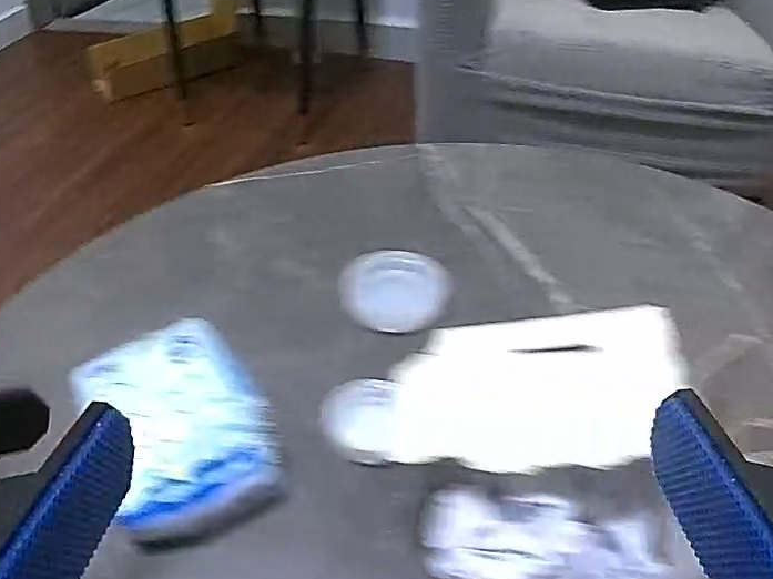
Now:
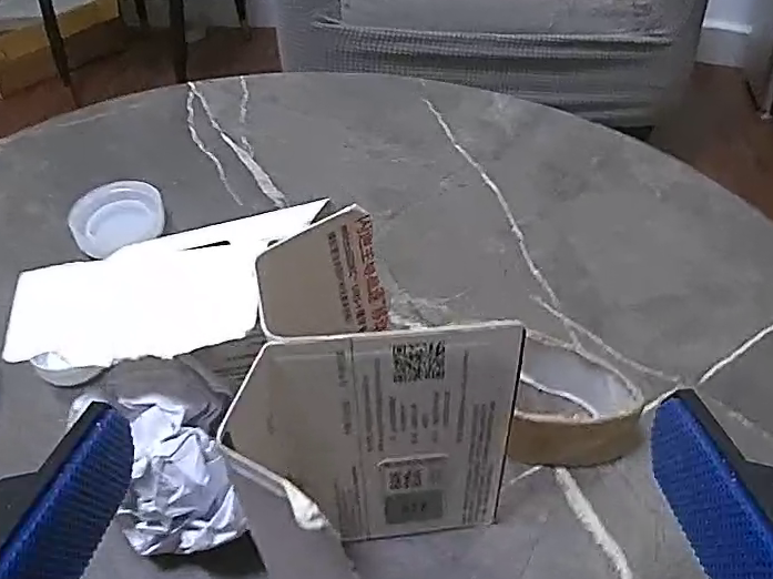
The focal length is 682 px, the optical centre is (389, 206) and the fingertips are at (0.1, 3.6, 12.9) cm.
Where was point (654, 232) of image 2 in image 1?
out of view
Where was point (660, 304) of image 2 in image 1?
out of view
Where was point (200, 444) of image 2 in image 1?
[588, 540]
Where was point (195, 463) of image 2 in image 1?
[585, 557]
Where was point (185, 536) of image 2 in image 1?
out of view
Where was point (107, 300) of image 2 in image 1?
[490, 404]
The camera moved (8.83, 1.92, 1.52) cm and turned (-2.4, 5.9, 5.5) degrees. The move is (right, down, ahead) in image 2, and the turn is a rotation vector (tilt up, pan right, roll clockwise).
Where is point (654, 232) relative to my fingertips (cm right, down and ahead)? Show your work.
In image 1: out of view, so can't triangulate
Estimated depth: about 26.1 cm
Right of the camera: about 10.7 cm
Down from the camera: about 1.0 cm
From the fingertips = (right, down, depth) - fingertips = (10.7, 1.0, 26.1) - (0.1, 3.6, 12.9) = (10.6, -2.6, 13.2) cm
Between the fingers? no
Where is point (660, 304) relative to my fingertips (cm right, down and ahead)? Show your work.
In image 1: out of view, so can't triangulate
Estimated depth: about 22.9 cm
Right of the camera: about 9.7 cm
Down from the camera: about 3.5 cm
From the fingertips = (right, down, depth) - fingertips = (9.7, 3.5, 22.9) - (0.1, 3.6, 12.9) = (9.6, -0.1, 10.0) cm
Between the fingers? no
